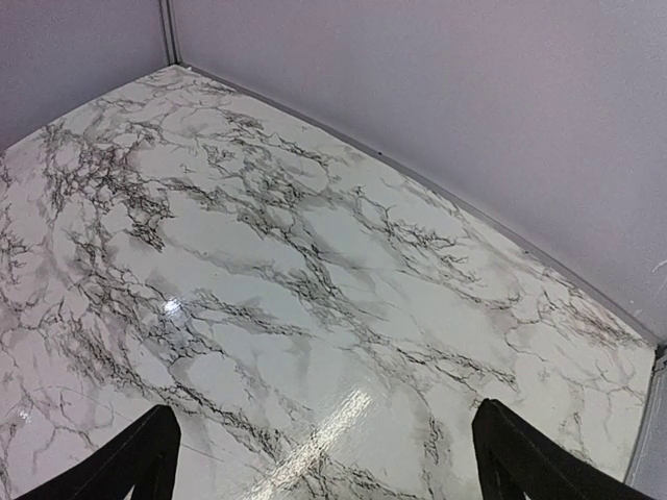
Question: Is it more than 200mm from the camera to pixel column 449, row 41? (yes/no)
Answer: Yes.

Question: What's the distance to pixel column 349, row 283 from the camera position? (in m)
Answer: 0.370m.

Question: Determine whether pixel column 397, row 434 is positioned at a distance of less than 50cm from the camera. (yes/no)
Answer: Yes.

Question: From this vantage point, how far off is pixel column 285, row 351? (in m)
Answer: 0.318m.

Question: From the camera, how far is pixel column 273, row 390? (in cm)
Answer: 29.3cm.

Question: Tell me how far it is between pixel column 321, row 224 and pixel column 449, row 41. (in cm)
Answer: 27.4cm.

